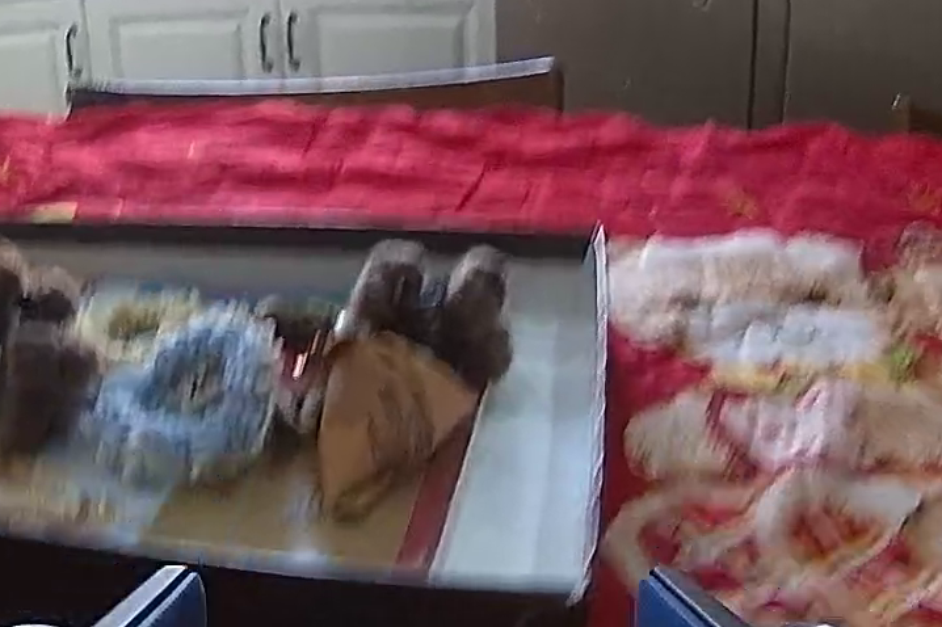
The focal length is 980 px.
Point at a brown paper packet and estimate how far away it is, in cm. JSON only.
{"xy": [396, 399], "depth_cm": 27.0}
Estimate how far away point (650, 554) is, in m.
0.256
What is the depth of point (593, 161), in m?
0.587
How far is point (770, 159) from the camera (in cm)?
57.7
